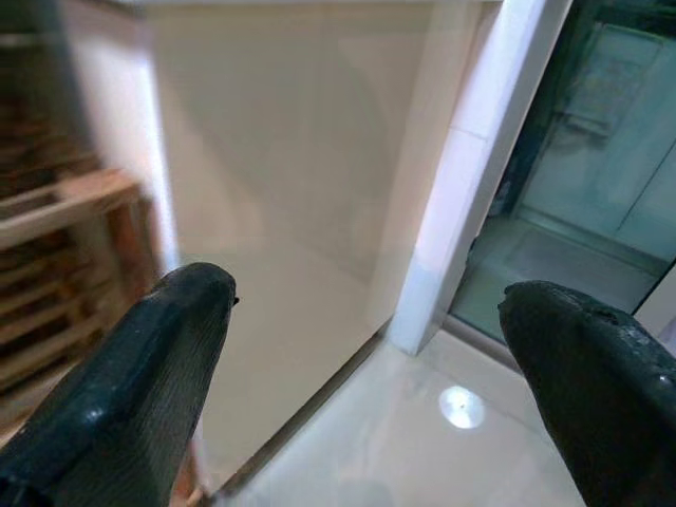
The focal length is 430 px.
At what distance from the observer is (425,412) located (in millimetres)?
873

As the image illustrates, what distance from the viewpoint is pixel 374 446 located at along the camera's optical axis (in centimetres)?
82.2

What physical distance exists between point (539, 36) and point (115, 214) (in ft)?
2.197

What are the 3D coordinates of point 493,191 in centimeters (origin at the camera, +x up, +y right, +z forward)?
(12.0, 32.3, 88.1)

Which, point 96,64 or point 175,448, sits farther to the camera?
point 96,64

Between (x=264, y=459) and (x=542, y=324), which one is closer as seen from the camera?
(x=542, y=324)

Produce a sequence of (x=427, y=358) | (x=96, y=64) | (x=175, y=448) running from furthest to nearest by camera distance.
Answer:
(x=427, y=358), (x=96, y=64), (x=175, y=448)

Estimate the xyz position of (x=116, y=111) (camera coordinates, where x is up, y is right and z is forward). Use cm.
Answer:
(9.7, -15.3, 29.8)

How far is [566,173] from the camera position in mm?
897

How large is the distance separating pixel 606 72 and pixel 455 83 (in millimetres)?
366

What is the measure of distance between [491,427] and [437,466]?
5.60 inches

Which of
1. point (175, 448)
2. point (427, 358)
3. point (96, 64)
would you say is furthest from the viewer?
point (427, 358)

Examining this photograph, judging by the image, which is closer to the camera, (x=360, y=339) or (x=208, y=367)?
(x=208, y=367)

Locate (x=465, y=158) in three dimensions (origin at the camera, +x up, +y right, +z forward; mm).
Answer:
(161, 228, 759)

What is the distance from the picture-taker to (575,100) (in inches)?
33.72

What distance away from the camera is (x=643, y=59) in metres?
0.806

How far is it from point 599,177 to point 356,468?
29.65 inches

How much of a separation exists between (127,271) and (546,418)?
0.376 metres

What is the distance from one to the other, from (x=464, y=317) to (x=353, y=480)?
18.91 inches

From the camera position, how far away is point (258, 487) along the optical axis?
749 millimetres

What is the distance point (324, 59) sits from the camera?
40.9 cm

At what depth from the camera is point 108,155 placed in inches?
12.94

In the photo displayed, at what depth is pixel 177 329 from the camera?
2.75 inches
